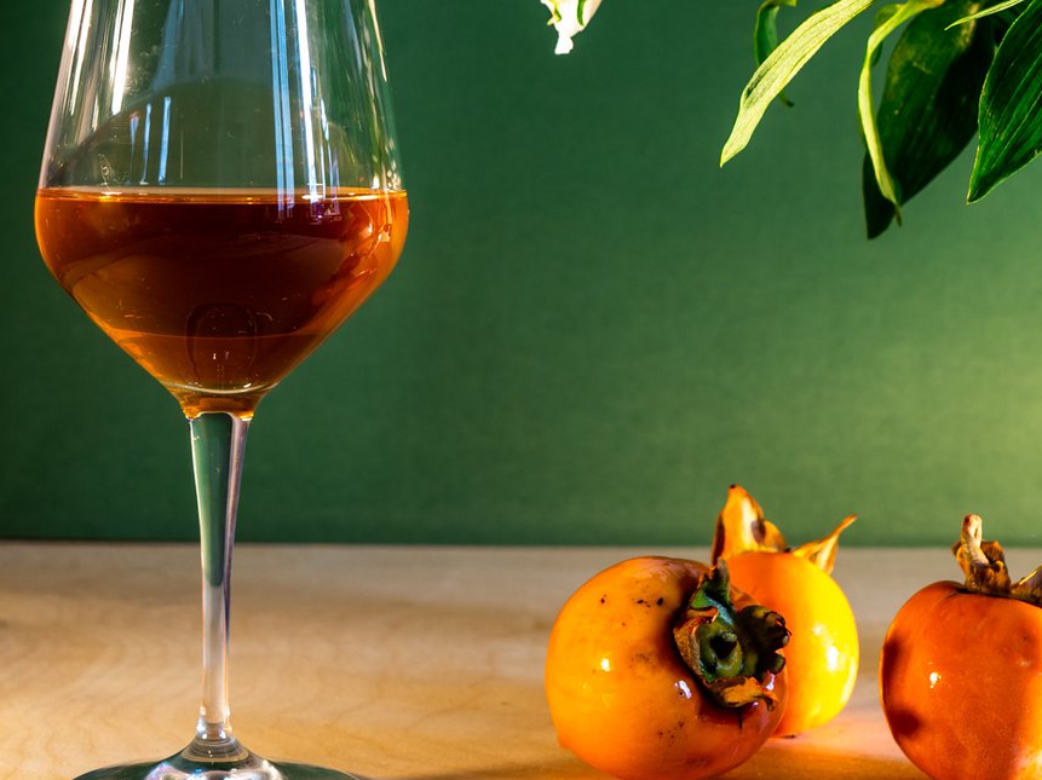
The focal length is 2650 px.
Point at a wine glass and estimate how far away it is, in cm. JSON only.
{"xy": [223, 230], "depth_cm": 59.9}
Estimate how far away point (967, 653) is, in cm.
63.9
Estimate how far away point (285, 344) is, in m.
0.620
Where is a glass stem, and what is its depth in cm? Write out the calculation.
Location: (214, 572)
Edges: (214, 761), (217, 410)
Size in pixels = √((217 - 214)² + (761 - 410)²) = 351 px
True size ≈ 8.2 cm
Depth = focal length × true size / size in pixels = 2650 × 8.2 / 351 = 61.9 cm
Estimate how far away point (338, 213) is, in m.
0.611
